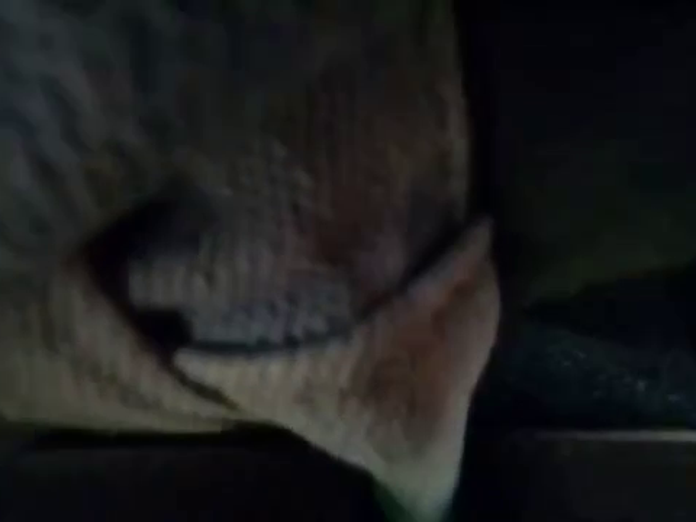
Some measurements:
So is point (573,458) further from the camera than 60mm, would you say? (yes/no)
No
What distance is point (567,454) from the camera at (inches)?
1.4in
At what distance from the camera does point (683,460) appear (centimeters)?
3.6cm
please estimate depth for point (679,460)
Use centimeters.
3.6cm
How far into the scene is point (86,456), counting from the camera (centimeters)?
3.3cm
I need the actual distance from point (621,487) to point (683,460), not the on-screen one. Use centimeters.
0.5cm
